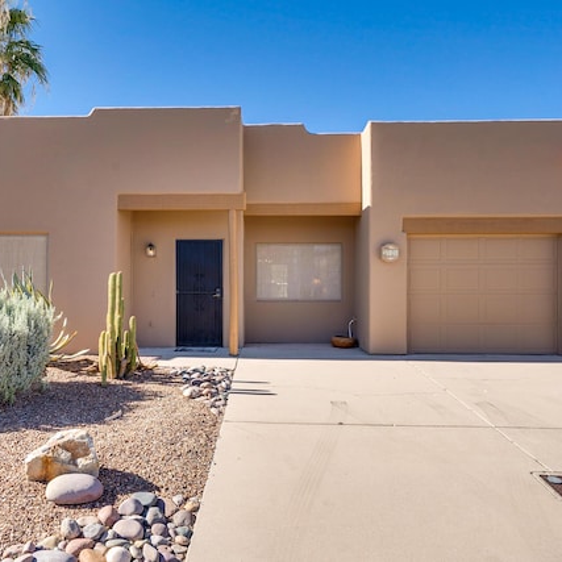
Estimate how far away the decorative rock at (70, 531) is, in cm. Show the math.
Edges: (63, 518), (76, 538)
Physical size ≈ 13.6 cm
Apparent size = √((76 − 63)² + (538 − 518)²) = 24 px
Focal length ≈ 450 px
Depth = focal length × physical size / apparent size = 450 × 13.6 / 24 = 255.0 cm
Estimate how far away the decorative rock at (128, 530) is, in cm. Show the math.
Edges: (112, 529), (144, 529)
Physical size ≈ 18.9 cm
Apparent size = 144 − 112 = 32 px
Depth = focal length × physical size / apparent size = 450 × 18.9 / 32 = 265.8 cm
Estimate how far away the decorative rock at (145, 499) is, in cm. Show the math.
Edges: (131, 497), (157, 497)
Physical size ≈ 17.4 cm
Apparent size = 157 − 131 = 26 px
Depth = focal length × physical size / apparent size = 450 × 17.4 / 26 = 301.2 cm
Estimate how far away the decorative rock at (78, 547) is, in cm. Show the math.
Edges: (67, 552), (90, 539)
Physical size ≈ 14.5 cm
Apparent size = √((90 − 67)² + (552 − 539)²) = 26 px
Depth = focal length × physical size / apparent size = 450 × 14.5 / 26 = 251.0 cm
